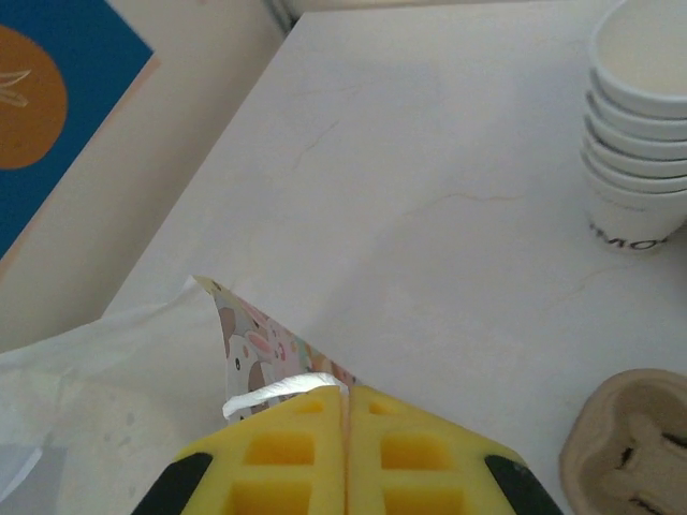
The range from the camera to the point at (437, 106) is 51.1 cm.
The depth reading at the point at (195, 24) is 65.0 cm.
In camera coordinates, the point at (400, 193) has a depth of 47.7 cm.
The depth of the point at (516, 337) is 36.0 cm.
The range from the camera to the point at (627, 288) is 34.2 cm.
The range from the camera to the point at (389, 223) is 46.6 cm.
